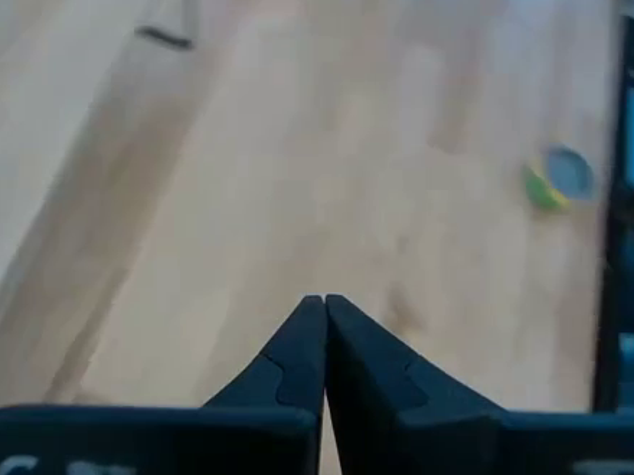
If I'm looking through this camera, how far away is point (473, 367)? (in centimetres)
47.0 centimetres
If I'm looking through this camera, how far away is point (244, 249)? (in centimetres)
43.8 centimetres
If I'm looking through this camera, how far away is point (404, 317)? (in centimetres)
46.5 centimetres
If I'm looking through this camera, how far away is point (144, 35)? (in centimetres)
47.3 centimetres
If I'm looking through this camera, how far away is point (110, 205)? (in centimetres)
41.4 centimetres
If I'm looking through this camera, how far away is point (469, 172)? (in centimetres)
53.8 centimetres
